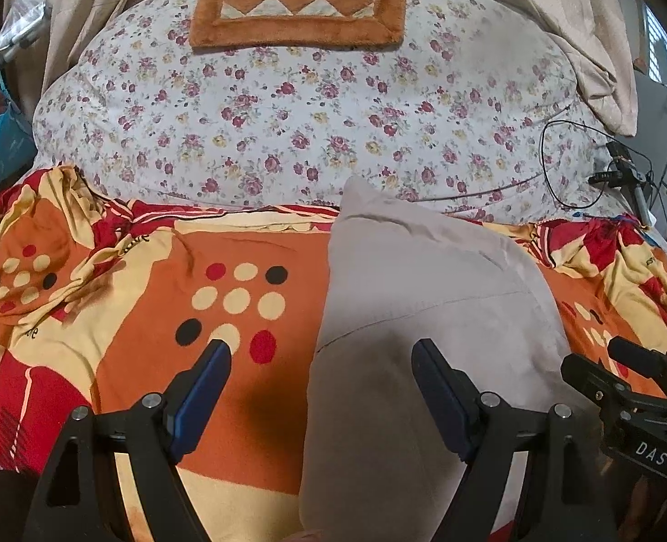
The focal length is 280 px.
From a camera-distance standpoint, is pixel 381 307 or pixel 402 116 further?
pixel 402 116

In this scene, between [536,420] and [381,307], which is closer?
[536,420]

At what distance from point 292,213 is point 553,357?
1.300ft

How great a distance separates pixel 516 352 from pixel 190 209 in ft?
1.606

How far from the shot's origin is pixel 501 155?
1.443 ft

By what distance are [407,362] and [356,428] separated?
0.049 metres

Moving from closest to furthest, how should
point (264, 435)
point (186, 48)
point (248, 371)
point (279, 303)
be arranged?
point (264, 435)
point (248, 371)
point (279, 303)
point (186, 48)

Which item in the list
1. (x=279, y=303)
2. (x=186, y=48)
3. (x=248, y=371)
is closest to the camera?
(x=248, y=371)

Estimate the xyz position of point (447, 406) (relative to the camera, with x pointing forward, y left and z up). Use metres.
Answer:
(0.079, -0.038, -0.044)

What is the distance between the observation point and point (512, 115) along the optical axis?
0.441m

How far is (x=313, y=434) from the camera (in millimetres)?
138

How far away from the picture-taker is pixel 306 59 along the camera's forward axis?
390 millimetres

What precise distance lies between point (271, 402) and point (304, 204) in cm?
32.8

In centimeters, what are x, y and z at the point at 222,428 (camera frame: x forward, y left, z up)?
(17.8, 8.4, -12.1)

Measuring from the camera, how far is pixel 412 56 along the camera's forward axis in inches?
15.24

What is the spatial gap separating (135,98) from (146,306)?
1.521 ft

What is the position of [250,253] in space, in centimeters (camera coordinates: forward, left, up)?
(34.6, 10.6, 2.2)

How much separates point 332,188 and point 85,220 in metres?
0.461

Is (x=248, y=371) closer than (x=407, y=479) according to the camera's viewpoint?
No

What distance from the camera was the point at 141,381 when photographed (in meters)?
0.189

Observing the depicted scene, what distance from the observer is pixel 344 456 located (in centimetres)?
12.4

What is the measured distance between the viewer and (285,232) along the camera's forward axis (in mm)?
398

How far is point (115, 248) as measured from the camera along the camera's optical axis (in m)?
0.314
